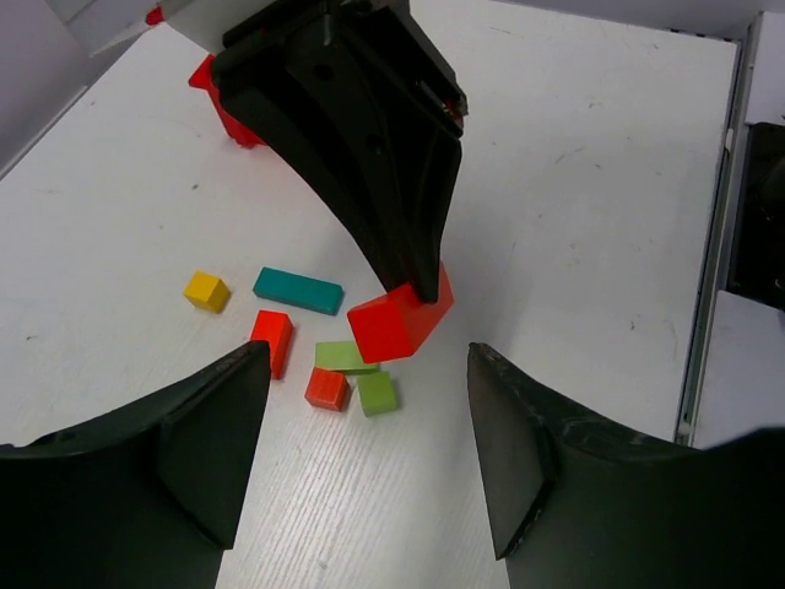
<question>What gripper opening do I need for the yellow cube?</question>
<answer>About 3.4 cm.</answer>
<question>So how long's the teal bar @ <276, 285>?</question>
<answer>About 7.8 cm.</answer>
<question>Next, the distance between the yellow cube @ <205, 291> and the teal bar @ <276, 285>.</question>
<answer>About 6.0 cm.</answer>
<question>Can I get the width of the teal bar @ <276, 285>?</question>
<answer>About 2.7 cm.</answer>
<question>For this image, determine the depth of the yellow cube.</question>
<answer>About 41.0 cm.</answer>
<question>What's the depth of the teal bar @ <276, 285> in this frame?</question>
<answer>About 42.1 cm.</answer>
